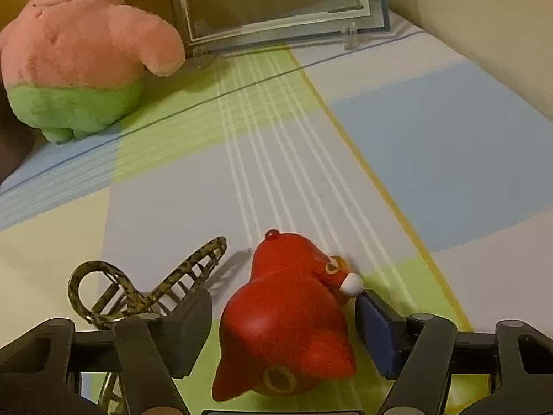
How wide does the hand have to open to take the red toy at [285, 341]?
1: 18 mm
2: 26 mm
3: 58 mm
4: 39 mm

4

